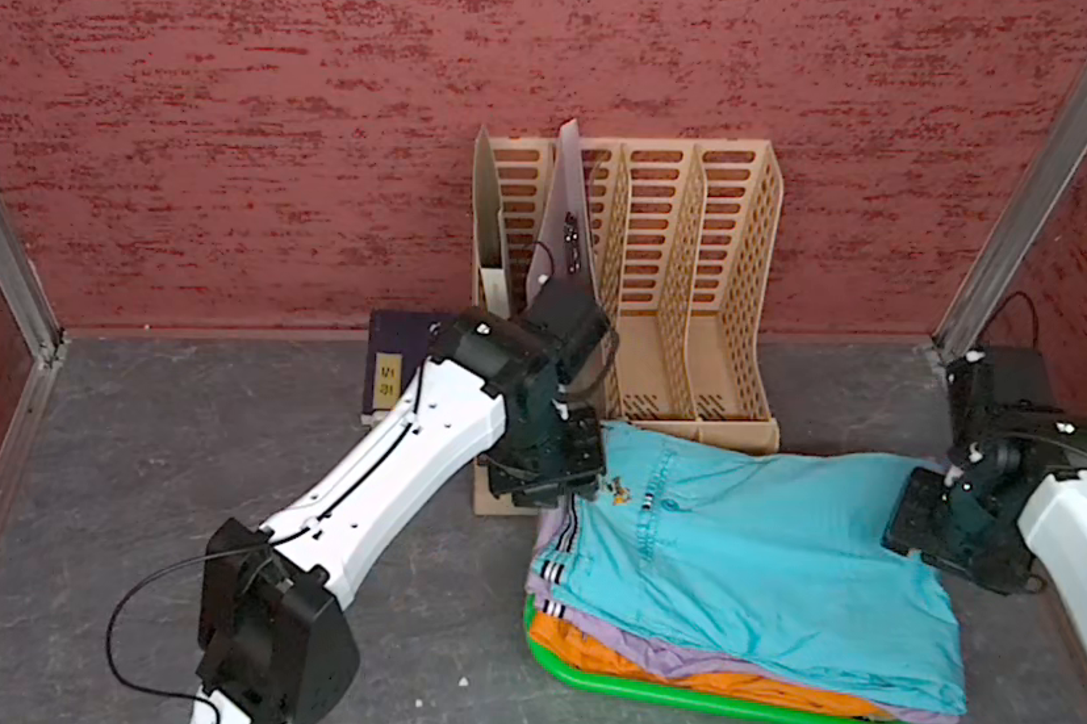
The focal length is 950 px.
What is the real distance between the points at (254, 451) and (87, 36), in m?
0.472
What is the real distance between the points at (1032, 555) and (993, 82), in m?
0.636
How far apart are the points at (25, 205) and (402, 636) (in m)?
0.665
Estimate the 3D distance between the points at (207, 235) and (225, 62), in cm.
23.6
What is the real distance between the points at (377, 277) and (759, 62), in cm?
50.4
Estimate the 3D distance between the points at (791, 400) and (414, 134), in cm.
55.9
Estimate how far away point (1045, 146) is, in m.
1.035
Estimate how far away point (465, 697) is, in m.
0.929
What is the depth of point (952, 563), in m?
0.734
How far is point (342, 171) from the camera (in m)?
1.079
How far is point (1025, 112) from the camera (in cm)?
102.4
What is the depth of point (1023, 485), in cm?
57.8
